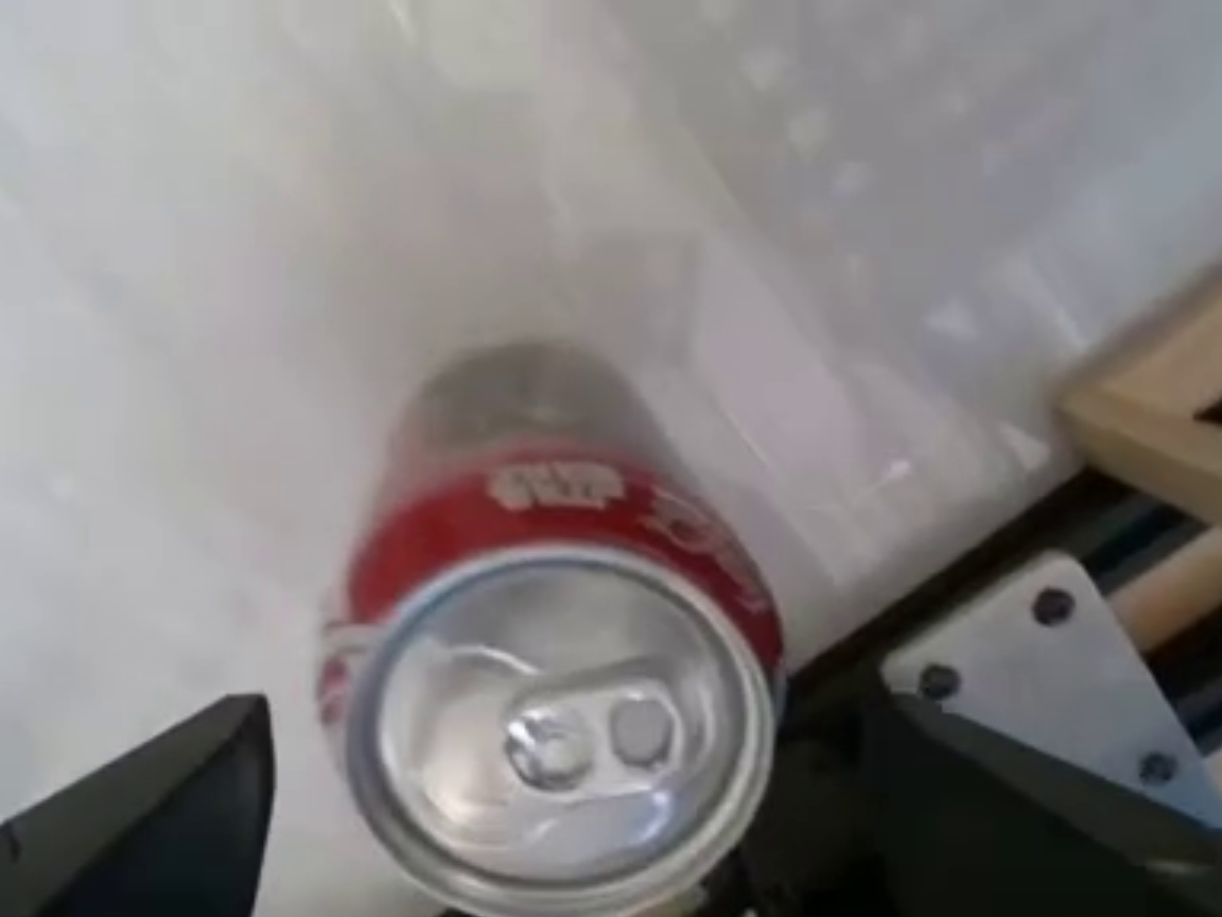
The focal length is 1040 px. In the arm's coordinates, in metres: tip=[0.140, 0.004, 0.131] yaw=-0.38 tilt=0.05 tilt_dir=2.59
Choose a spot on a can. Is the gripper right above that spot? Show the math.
Can: at (552, 651)
Going straight down, the gripper lands at: (575, 636)
Error right in the image: about -0.003 m
Error up in the image: about -0.002 m
Image right, in the arm's axes = (cos(yaw), sin(yaw)) = (cos(-0.38), sin(-0.38)) = (0.929, -0.371)
Image up, in the arm's axes = (-sin(yaw), cos(yaw)) = (0.371, 0.929)
Move = error right * image right + error up * image up = -0.003 * (0.929, -0.371) + (-0.002) * (0.371, 0.929) = (-0.004, -0.001) m
Goal = tip + move = (0.140, 0.004) + (-0.004, -0.001) = (0.136, 0.003) m
Length of the move = sqrt((-0.004)^2 + (-0.001)^2) = 0.004 m
Lined up (within 0.02 m)? 0.004 < 0.02, so yes
